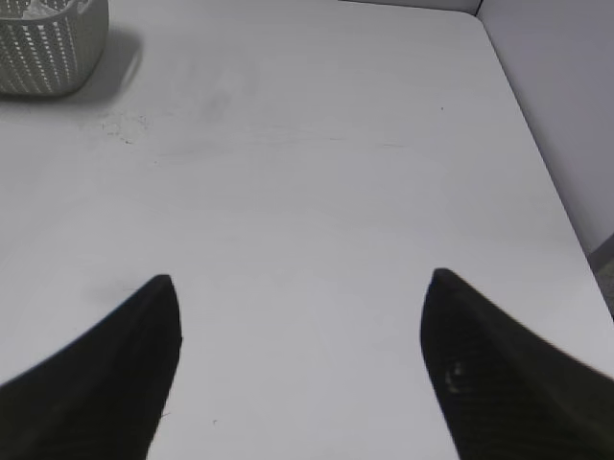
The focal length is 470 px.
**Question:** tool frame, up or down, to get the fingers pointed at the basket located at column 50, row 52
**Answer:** In the gripper frame, the vertical direction toward the basket located at column 50, row 52 is up.

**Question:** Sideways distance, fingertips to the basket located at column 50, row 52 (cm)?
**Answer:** 21.1 centimeters to the left to line up with the basket located at column 50, row 52.

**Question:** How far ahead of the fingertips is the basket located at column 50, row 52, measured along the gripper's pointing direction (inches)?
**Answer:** Estimated 13.1 inches.

